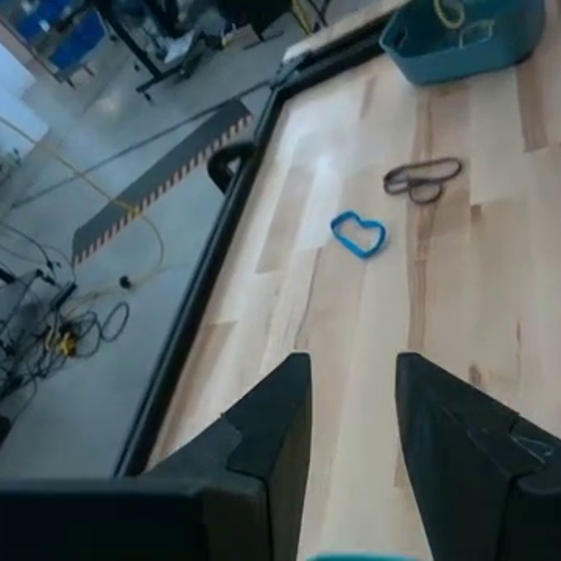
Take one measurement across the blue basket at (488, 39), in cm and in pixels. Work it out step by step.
True span ≈ 15.7 cm
Edge pixels: (381, 42), (536, 42)
Span in pixels = 536 - 381 = 155 px
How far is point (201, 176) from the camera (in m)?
2.896
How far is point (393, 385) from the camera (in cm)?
34.3
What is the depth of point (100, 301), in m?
2.652
